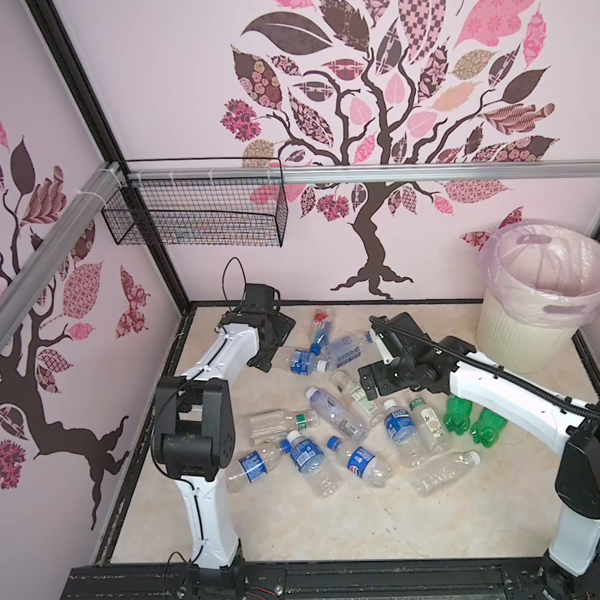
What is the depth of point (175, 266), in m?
1.155
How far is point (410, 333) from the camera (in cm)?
66.6
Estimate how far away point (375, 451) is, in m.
0.932
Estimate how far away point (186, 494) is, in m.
0.570
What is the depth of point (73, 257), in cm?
79.2
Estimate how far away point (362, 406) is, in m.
0.938
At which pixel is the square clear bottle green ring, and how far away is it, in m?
(269, 426), 0.951 m
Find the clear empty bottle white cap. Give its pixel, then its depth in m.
(425, 479), 0.881 m
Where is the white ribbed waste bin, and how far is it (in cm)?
(512, 342), 99.3 cm
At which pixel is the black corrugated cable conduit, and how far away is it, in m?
(466, 363), 0.587 m
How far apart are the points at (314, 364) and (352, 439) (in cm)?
22.5
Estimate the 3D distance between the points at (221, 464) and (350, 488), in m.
0.394
